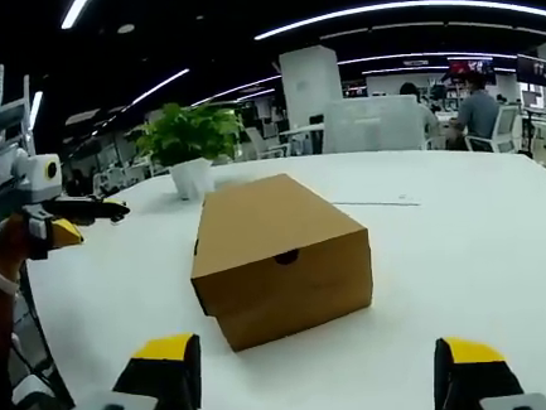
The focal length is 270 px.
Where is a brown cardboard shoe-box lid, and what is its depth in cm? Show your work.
Position in the image: (283, 260)
Edges: (193, 282), (362, 226)
Size in the image = √((362 − 193)² + (282 − 226)²) = 178 px
Real size ≈ 15.7 cm
Depth = focal length × real size ÷ size in the image = 270 × 15.7 ÷ 178 = 23.8 cm
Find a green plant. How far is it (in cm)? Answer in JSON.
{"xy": [184, 134], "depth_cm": 76.1}
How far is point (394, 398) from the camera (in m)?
0.169
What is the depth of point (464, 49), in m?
3.998
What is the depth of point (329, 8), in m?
3.229
